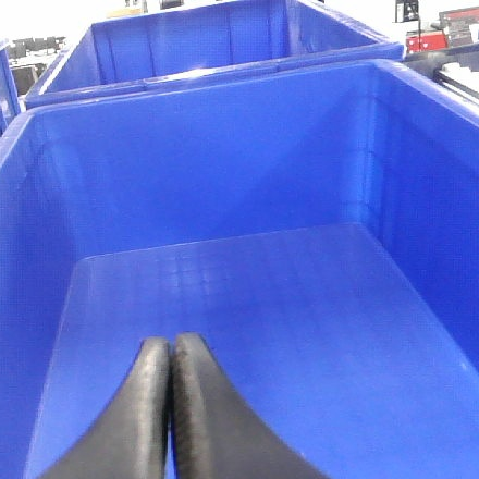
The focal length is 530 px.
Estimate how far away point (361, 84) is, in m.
0.469
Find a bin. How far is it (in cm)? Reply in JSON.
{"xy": [216, 43], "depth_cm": 90.6}
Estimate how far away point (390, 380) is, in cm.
36.3
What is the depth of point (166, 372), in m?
0.099
